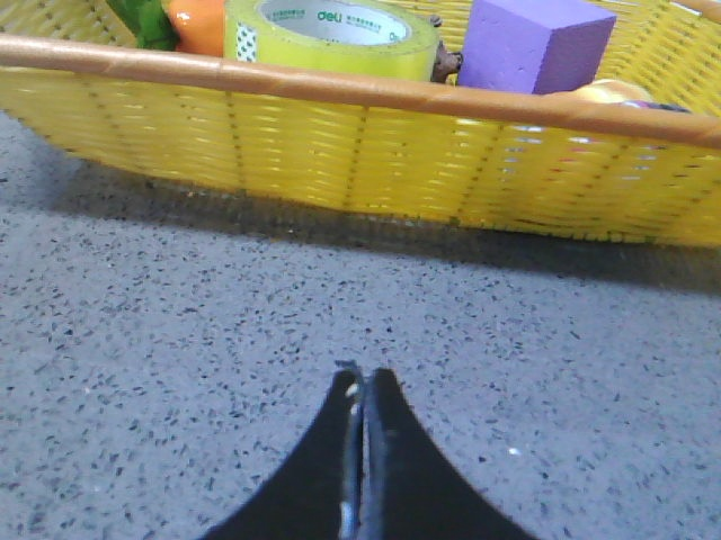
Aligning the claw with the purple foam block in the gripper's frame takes 9.5 centimeters to the right and 7.5 centimeters up.
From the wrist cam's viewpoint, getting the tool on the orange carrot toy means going up.
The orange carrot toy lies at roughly 30.8 centimeters from the camera.
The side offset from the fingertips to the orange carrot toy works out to 9.2 centimeters to the left.
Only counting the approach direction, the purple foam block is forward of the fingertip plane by 23.4 centimeters.
